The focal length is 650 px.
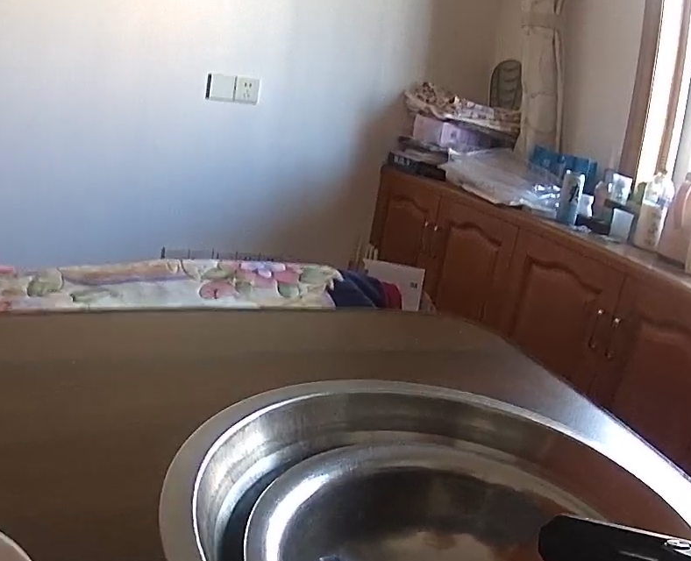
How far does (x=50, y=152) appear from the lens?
6.169 ft

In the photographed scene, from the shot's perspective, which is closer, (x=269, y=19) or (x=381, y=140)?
(x=269, y=19)

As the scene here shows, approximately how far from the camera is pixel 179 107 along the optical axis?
79.66 inches

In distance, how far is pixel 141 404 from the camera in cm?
31.4

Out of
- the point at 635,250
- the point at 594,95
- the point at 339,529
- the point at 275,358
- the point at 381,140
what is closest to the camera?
the point at 339,529

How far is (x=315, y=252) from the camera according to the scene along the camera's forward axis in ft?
7.809

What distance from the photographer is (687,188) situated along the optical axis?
1498 mm

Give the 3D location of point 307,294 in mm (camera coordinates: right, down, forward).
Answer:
(-81, 31, 1405)

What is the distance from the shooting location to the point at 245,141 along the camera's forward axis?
2154 mm

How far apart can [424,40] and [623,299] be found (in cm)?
132.7

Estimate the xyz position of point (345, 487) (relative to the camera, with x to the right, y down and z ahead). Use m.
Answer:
(0.001, 0.062, 0.191)

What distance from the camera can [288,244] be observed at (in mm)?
2324

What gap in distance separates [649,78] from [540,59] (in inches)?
15.66

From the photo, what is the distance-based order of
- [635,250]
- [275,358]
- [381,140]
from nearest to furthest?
1. [275,358]
2. [635,250]
3. [381,140]

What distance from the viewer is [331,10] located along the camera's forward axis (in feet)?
7.054

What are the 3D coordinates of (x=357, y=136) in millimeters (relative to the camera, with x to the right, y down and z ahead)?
(51, -521, 2319)

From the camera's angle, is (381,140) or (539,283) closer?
(539,283)

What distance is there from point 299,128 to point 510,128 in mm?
720

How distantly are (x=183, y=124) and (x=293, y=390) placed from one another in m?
1.985

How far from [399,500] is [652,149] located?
77.12 inches

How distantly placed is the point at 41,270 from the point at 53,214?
0.747 m

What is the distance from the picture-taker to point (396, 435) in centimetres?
21.7
